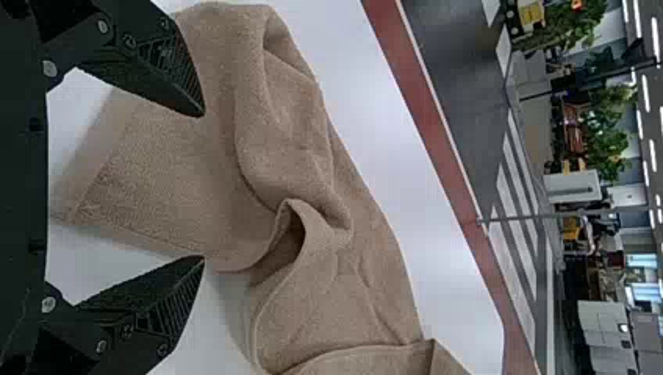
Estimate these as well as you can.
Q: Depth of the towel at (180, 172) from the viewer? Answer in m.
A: 0.252
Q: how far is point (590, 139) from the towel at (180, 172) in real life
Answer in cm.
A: 1145.8
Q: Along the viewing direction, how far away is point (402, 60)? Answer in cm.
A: 261.9
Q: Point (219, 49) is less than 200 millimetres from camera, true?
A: No.
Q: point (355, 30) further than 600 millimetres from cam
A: No.
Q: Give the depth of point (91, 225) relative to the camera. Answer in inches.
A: 8.4
